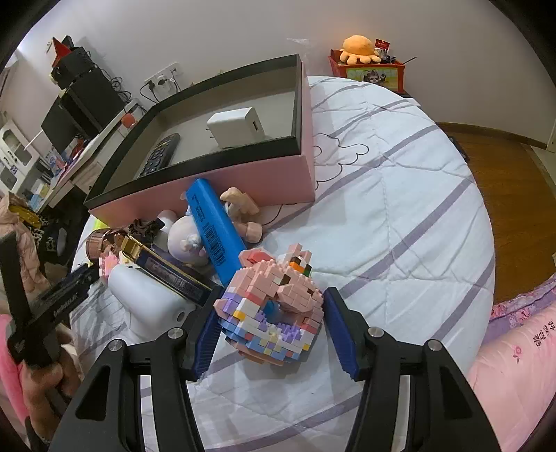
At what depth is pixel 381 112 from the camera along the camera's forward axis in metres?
0.19

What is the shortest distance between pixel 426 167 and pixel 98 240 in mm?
316

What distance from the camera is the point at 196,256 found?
0.467 feet

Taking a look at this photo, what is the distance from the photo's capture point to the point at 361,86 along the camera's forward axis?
9.08 inches

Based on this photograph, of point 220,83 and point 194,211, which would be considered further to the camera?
point 220,83

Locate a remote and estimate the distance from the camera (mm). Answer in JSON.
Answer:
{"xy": [160, 154], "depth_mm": 249}

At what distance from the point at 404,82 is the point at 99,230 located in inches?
56.84

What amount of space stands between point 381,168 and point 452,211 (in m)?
0.07

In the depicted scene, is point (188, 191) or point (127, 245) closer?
point (127, 245)

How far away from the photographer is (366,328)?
0.08 m

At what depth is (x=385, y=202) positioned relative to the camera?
141 millimetres

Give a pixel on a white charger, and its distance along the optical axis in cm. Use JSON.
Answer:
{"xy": [238, 127], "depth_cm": 19.0}

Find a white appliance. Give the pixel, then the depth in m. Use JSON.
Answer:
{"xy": [149, 303], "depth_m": 0.112}

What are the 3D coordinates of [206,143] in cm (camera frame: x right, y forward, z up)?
(-8.7, 24.9, 12.3)

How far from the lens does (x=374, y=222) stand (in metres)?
0.14

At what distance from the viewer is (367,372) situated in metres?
0.06

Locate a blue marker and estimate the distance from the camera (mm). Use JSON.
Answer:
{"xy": [215, 226], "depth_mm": 132}

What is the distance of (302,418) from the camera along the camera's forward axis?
3.53 inches

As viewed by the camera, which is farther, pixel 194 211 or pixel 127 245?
pixel 194 211

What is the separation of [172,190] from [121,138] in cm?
114.3

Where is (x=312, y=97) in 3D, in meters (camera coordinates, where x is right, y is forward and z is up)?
(0.052, 0.242, 0.192)
